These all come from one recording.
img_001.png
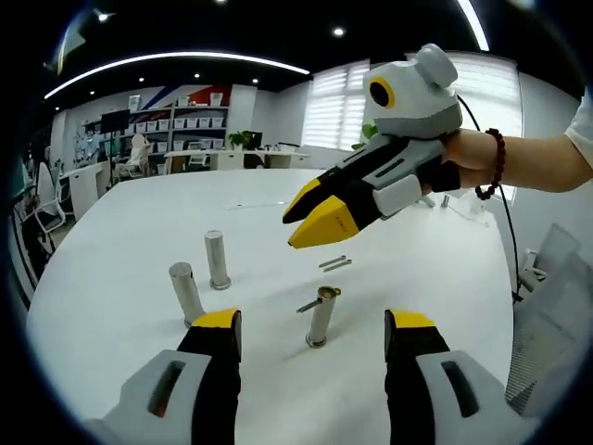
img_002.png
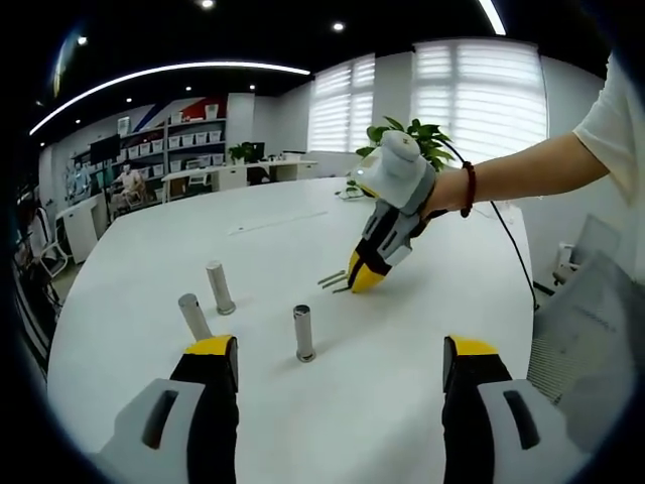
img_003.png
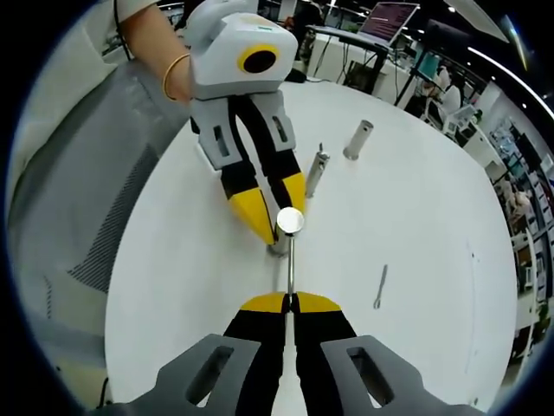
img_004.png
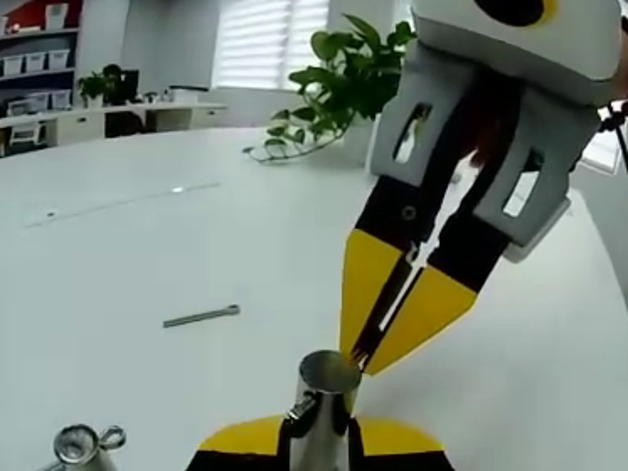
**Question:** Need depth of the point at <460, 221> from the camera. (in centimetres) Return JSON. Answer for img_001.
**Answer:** {"value_cm": 67.1}

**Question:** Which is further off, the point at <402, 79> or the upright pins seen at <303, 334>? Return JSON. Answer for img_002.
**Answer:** {"value": "point at <402, 79>"}

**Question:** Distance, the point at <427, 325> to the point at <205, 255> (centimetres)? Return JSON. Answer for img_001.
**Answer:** {"value_cm": 27.0}

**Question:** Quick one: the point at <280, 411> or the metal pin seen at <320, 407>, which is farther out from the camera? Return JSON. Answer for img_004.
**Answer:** {"value": "point at <280, 411>"}

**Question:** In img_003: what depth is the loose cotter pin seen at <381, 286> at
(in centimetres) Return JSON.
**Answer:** {"value_cm": 17.5}

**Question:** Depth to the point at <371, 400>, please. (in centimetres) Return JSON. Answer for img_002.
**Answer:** {"value_cm": 14.5}

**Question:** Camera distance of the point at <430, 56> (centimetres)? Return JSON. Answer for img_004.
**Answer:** {"value_cm": 12.2}

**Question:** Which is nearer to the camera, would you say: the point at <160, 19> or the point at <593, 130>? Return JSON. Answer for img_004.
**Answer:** {"value": "point at <593, 130>"}

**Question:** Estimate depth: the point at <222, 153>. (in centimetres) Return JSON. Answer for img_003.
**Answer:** {"value_cm": 12.2}

